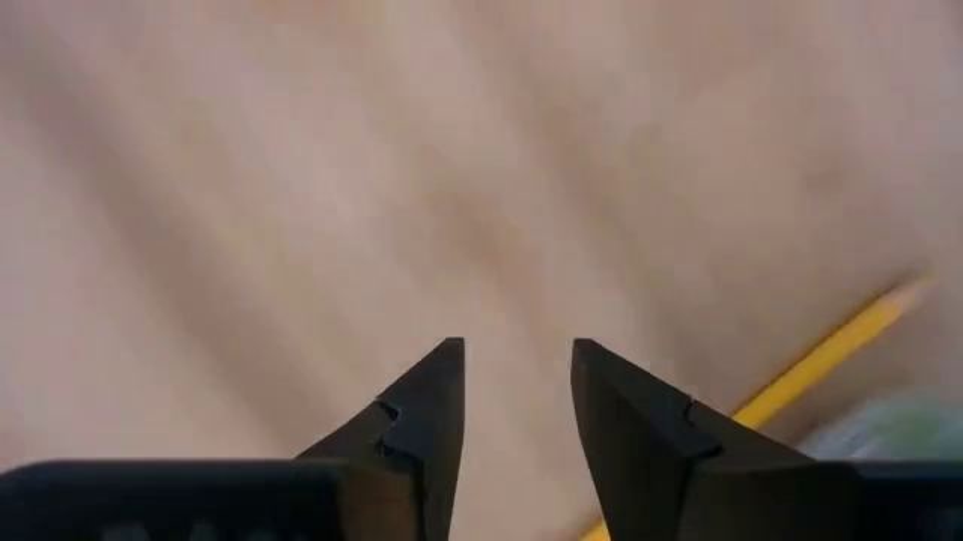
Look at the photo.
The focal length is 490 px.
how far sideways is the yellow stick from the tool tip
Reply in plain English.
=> 11.4 cm right.
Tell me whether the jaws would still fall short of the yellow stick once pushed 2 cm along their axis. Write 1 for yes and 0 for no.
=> 1
